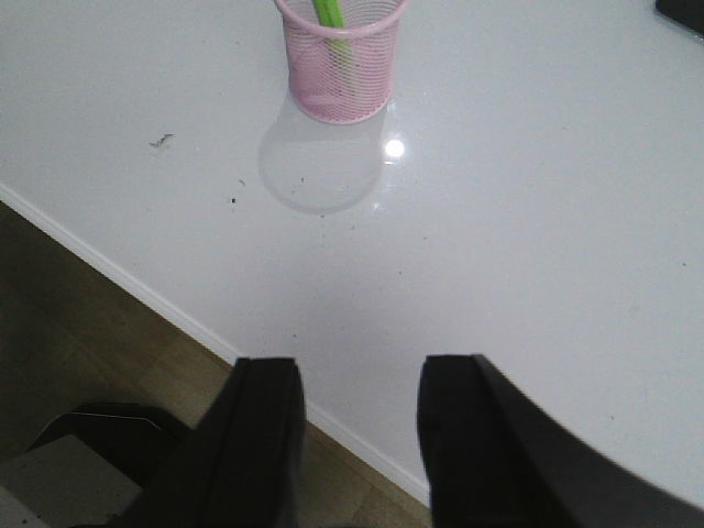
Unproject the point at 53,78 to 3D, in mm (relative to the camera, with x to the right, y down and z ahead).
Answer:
(-229, -134, 424)

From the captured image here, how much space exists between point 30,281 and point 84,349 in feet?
0.65

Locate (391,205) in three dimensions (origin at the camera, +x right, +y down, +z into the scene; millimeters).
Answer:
(31, -34, 393)

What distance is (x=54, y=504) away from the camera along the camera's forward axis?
2.283 ft

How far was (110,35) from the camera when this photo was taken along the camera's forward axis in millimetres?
441

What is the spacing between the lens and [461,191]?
0.40 meters

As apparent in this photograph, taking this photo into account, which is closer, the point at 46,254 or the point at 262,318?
the point at 262,318

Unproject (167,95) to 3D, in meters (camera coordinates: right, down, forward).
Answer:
(-0.140, -0.121, 0.422)

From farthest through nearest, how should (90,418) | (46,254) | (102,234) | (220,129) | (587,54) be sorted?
1. (46,254)
2. (90,418)
3. (587,54)
4. (220,129)
5. (102,234)

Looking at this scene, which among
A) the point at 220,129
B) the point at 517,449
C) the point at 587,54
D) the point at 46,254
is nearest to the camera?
the point at 517,449

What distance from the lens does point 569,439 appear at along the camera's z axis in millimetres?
82

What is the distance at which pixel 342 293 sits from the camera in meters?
0.37

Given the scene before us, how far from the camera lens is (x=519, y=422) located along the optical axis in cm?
8.6

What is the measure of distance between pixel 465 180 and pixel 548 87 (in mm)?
113

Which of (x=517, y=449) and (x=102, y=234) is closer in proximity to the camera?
(x=517, y=449)

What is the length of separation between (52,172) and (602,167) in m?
0.41

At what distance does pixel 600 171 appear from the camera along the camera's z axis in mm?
410

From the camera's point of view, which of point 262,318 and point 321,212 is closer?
point 262,318

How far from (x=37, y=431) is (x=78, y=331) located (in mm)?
197

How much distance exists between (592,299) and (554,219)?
0.06 m

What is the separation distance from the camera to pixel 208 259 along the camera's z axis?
14.67 inches

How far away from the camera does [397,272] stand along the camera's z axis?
1.227 ft

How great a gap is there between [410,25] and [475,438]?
428mm
